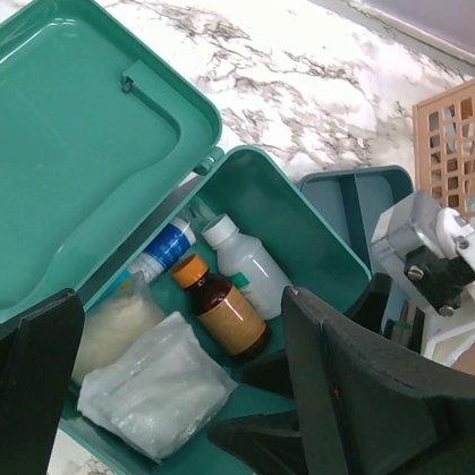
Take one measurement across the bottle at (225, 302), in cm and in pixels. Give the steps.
Real span ≈ 4.1 cm
Edge pixels: (202, 322), (239, 291)
Span in pixels = √((239 − 202)² + (322 − 291)²) = 48 px
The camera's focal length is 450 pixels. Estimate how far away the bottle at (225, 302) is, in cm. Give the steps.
Depth = focal length × real span / span in pixels = 450 × 4.1 / 48 = 38.4 cm
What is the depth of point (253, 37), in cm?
46.3
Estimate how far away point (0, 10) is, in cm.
36.7
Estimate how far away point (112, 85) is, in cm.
31.7
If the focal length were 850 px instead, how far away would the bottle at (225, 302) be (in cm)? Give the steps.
Depth = focal length × real span / span in pixels = 850 × 4.1 / 48 = 72.6 cm
